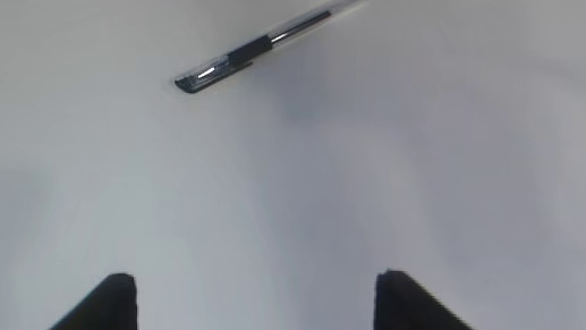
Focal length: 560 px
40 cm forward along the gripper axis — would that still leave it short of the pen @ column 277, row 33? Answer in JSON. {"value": false}
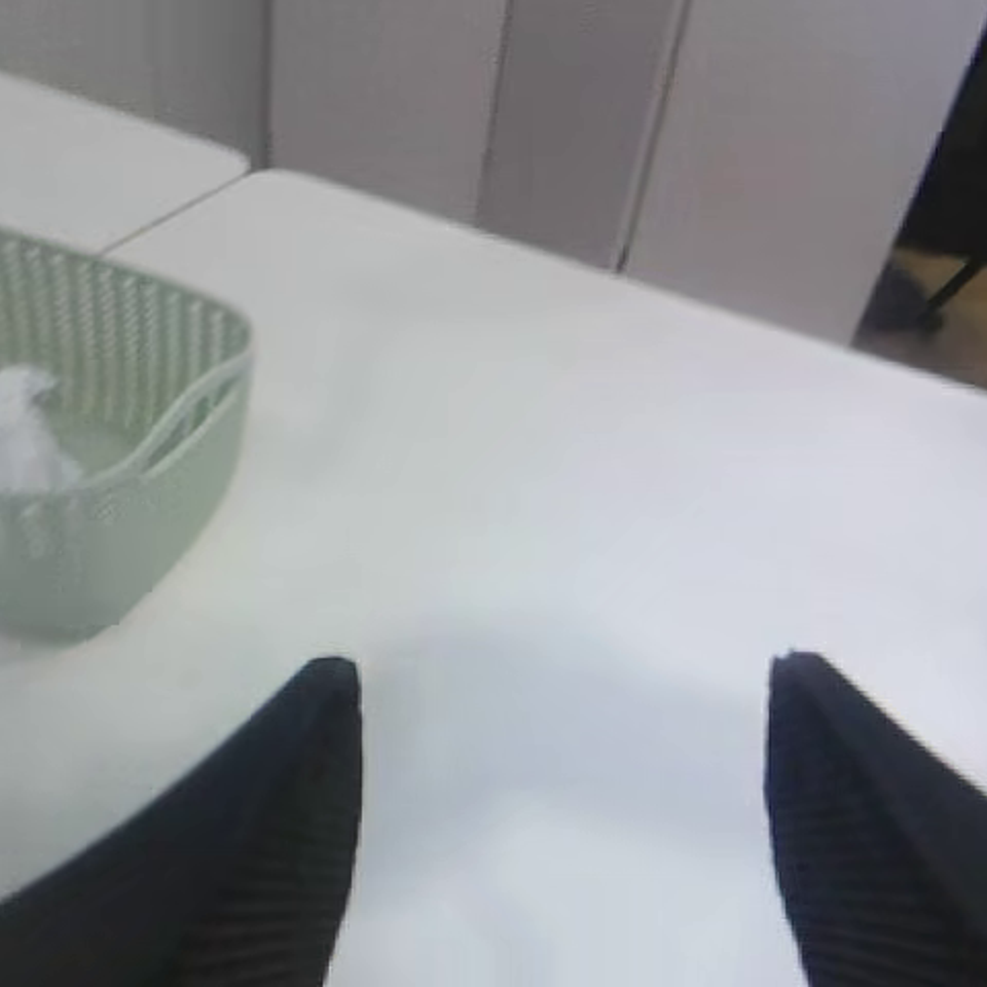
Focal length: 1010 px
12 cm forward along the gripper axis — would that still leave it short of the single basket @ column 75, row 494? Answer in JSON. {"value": true}
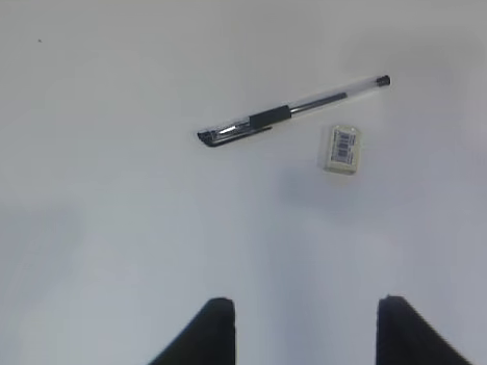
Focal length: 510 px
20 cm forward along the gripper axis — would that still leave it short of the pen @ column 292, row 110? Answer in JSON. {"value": true}
